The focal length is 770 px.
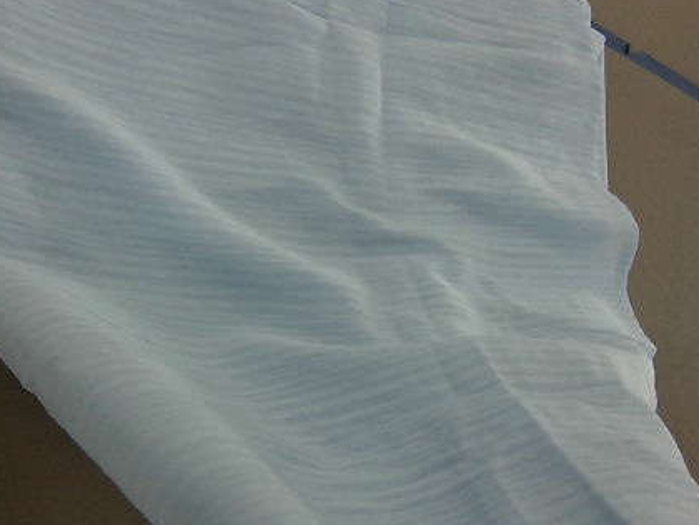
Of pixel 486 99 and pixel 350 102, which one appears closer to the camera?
pixel 350 102

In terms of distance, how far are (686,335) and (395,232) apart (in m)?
0.217

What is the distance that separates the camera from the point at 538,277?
38.7 cm

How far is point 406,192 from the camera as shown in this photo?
1.153 feet

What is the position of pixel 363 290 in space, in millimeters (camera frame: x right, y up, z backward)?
(6, -12, -328)

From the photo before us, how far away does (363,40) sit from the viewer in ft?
1.169

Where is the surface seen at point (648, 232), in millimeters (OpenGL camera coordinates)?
(171, 17, -450)

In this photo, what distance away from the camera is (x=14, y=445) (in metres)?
0.277

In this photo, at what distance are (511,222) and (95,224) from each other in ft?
0.654

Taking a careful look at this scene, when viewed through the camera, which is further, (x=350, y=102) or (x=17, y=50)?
(x=350, y=102)

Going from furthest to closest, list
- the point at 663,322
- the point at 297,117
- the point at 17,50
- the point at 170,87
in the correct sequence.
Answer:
the point at 663,322
the point at 297,117
the point at 170,87
the point at 17,50

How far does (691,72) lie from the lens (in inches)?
19.02

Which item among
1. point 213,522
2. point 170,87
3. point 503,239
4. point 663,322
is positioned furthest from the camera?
point 663,322

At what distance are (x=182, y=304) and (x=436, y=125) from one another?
0.151 m

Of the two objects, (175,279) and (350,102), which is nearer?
(175,279)

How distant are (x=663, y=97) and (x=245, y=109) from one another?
0.274 meters

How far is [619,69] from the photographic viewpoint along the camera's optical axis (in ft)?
1.476

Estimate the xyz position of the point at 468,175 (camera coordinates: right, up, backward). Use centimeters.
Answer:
(5.7, 4.1, -37.0)

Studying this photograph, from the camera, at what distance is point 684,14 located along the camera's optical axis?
48.6 cm

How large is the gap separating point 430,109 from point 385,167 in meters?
0.042

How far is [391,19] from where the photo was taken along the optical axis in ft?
1.198

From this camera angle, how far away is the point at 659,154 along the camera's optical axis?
1.515 ft

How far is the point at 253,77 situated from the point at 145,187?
7.3cm
